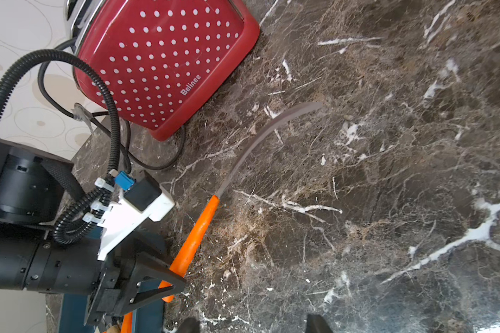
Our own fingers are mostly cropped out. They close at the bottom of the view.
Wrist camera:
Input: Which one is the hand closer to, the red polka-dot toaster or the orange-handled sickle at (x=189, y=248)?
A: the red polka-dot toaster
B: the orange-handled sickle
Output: B: the orange-handled sickle
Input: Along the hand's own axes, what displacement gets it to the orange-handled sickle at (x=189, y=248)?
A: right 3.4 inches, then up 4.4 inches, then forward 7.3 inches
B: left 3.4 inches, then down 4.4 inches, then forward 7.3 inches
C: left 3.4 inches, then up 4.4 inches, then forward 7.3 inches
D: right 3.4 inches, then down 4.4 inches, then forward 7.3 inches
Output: B: left 3.4 inches, then down 4.4 inches, then forward 7.3 inches
